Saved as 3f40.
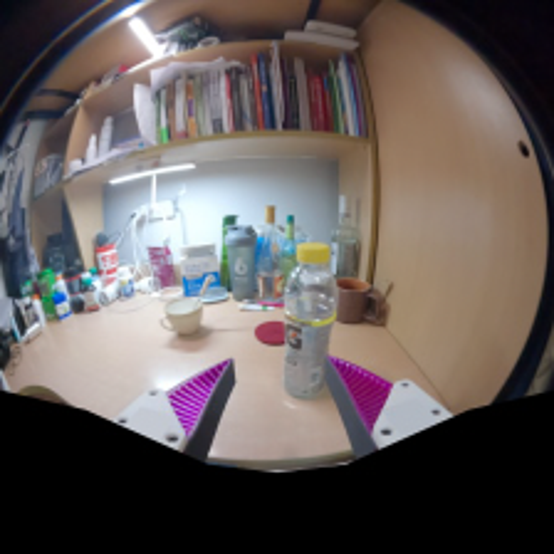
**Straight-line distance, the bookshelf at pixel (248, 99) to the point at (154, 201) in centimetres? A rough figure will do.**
43 cm

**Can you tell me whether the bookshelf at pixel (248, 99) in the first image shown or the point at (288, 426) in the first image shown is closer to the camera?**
The point at (288, 426) in the first image shown

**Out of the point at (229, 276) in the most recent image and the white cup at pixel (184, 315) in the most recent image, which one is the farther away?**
The point at (229, 276) in the most recent image

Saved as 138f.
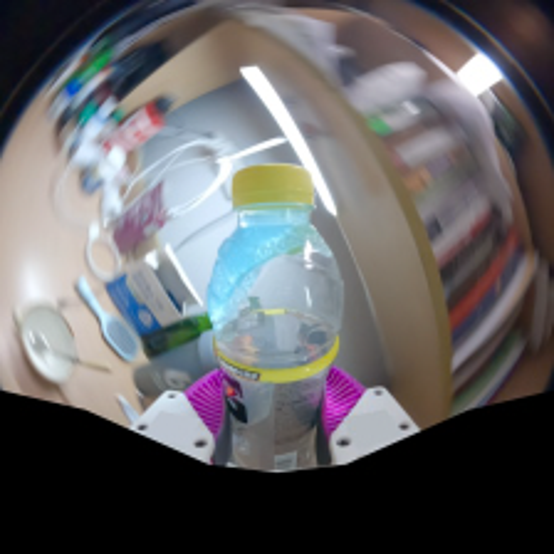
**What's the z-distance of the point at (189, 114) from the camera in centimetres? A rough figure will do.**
52 cm

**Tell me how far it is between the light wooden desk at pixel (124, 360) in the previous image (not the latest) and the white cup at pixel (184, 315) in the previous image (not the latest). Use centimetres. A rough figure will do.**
18 cm

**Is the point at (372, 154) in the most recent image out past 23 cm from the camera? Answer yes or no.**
No

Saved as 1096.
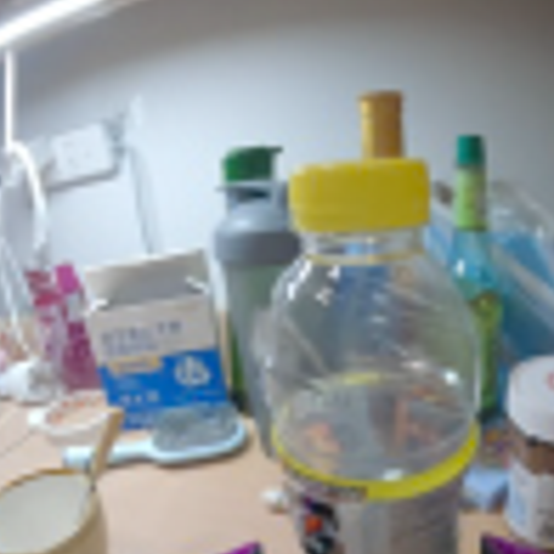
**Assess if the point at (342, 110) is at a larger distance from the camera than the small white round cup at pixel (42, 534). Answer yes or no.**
Yes

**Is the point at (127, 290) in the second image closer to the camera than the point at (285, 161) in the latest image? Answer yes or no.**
Yes

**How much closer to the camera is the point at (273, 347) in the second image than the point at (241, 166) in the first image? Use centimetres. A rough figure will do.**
72 cm

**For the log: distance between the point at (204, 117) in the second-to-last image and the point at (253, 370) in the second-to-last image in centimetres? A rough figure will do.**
75 cm

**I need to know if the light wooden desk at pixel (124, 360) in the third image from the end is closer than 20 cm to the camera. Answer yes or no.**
No

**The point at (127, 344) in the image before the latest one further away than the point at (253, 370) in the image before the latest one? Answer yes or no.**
Yes

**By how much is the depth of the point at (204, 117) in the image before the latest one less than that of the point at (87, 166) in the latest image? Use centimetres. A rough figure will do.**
18 cm

